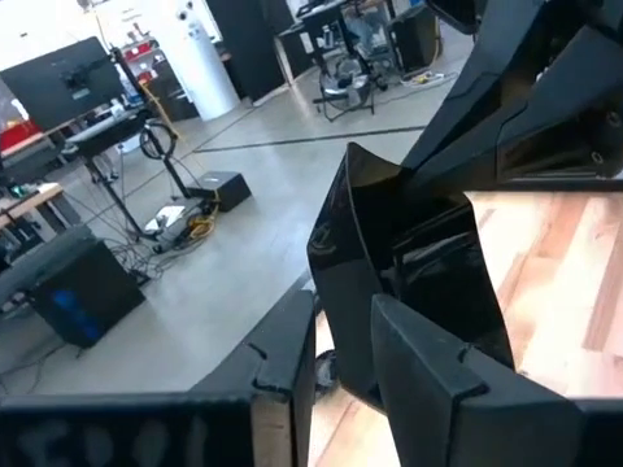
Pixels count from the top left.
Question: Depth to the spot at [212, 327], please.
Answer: It's roughly 221 cm from the lens.

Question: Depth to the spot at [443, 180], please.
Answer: It's roughly 15 cm from the lens.

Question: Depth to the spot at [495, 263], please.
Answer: It's roughly 55 cm from the lens.

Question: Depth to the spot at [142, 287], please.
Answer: It's roughly 291 cm from the lens.

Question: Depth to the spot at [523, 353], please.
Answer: It's roughly 43 cm from the lens.

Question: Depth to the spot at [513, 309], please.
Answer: It's roughly 48 cm from the lens.

